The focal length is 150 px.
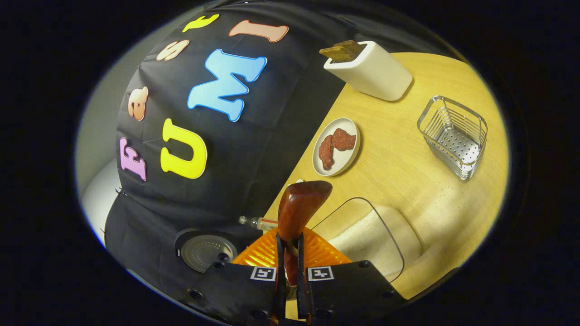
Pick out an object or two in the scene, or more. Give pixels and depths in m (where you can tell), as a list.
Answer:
- wire chopstick holder (453, 136)
- small bottle (260, 222): 0.552 m
- wooden table (408, 163): 0.219 m
- white toaster (369, 68): 0.191 m

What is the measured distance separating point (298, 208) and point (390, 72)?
1.102ft

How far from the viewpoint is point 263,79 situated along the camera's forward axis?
0.532m

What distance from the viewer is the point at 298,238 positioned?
0.341ft

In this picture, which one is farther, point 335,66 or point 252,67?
point 252,67

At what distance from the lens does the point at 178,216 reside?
808 mm

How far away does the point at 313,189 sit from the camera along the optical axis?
8.4 cm

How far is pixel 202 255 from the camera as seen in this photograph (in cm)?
30.1

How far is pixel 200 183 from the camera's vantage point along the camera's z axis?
724mm

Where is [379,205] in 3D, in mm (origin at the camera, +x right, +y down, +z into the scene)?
(182, 92, 250)

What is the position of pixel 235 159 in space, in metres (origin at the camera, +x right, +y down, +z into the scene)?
(-0.282, -0.038, 0.701)

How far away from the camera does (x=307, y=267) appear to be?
65mm

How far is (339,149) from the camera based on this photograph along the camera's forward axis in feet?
1.404

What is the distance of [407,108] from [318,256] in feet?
1.220

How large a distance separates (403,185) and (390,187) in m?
0.032

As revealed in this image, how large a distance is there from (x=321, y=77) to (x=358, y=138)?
43.6cm

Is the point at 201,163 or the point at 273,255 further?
the point at 201,163

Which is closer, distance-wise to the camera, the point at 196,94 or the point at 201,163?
the point at 196,94
